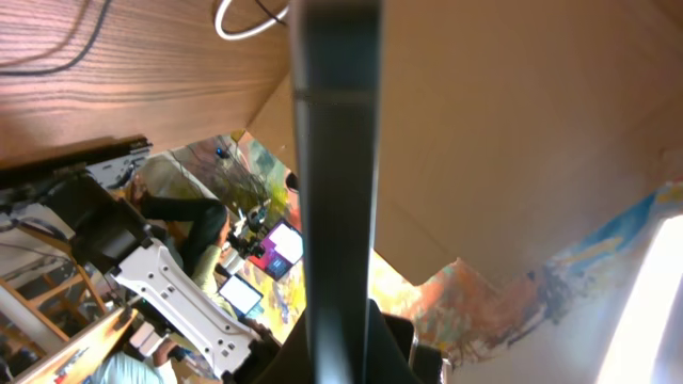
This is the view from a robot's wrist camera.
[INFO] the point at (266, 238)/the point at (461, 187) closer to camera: The point at (461, 187)
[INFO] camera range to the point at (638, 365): 4 ft
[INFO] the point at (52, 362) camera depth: 4 ft
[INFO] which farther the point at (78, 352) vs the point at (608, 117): The point at (78, 352)
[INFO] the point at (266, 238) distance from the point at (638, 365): 7 ft
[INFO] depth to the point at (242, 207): 8 ft
